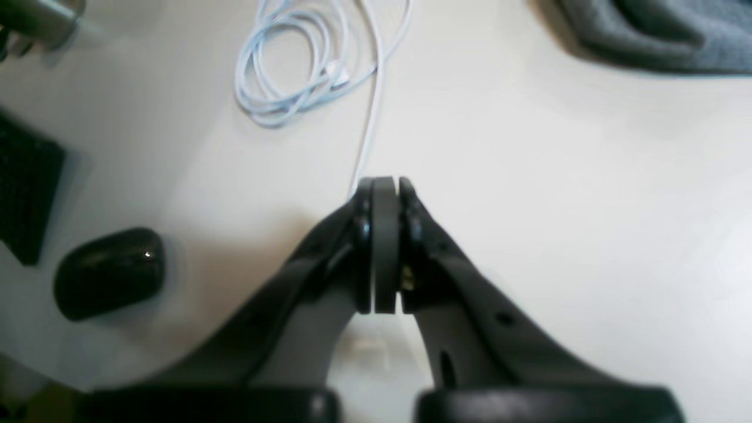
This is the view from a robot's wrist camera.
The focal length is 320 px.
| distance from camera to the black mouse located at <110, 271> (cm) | 25 |
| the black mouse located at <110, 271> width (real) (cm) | 6 |
